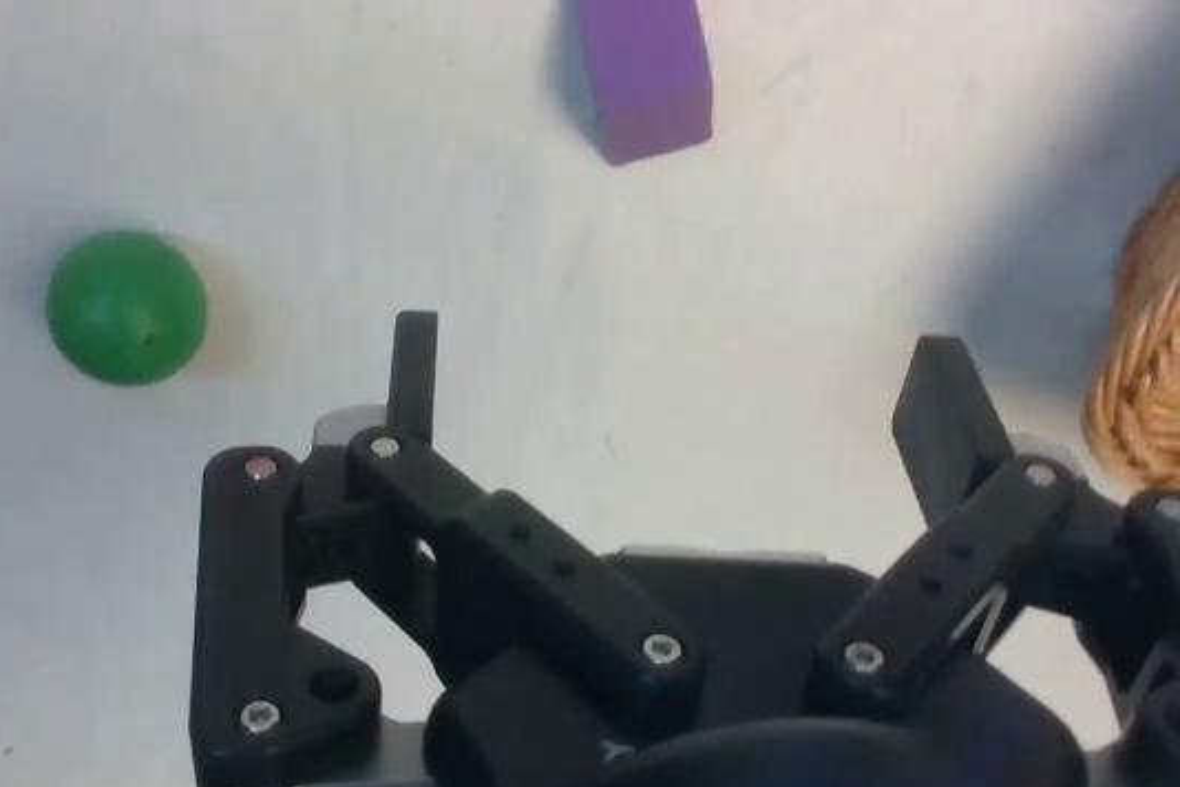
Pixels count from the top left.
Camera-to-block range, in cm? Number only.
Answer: 33.4
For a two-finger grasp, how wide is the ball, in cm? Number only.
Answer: 4.4
